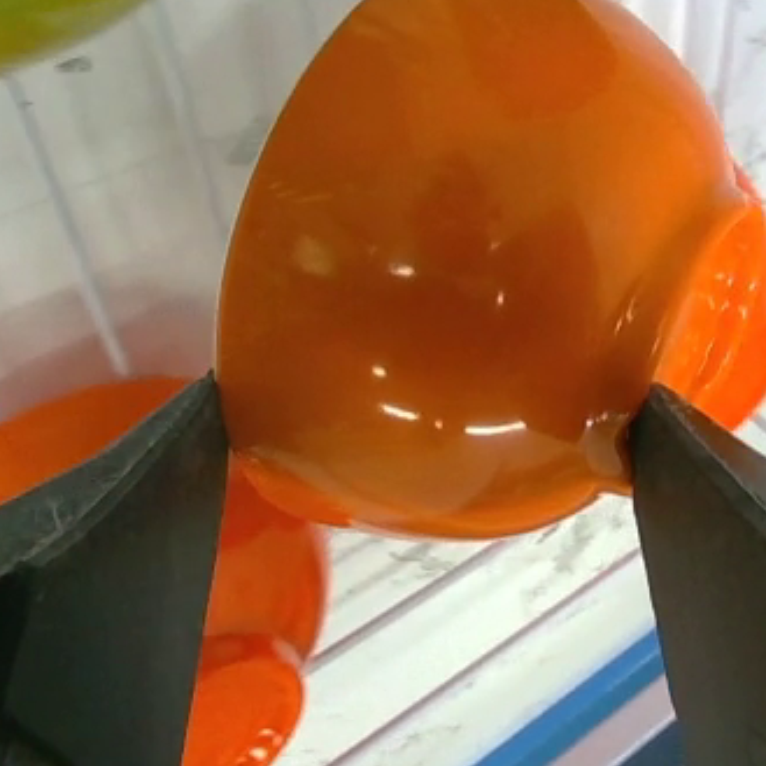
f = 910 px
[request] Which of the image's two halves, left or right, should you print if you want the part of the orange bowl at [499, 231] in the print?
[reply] right
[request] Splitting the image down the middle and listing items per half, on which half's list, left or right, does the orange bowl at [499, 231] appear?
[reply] right
